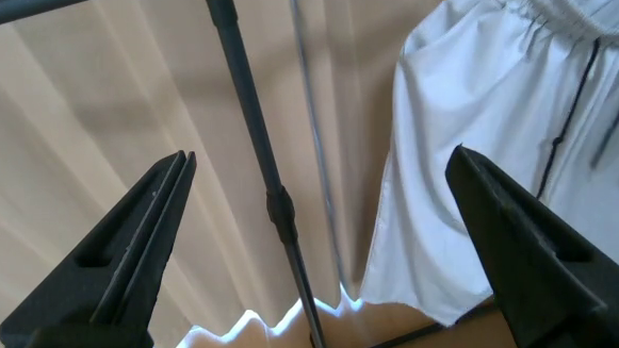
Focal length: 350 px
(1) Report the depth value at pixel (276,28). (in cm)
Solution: 46.8 centimeters.
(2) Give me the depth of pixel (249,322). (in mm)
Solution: 1038 millimeters.
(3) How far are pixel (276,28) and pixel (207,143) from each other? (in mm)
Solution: 226 millimeters.
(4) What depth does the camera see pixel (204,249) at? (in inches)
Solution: 29.7 inches.
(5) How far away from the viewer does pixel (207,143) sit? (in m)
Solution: 0.580 meters.
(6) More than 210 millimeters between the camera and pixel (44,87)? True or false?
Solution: True.
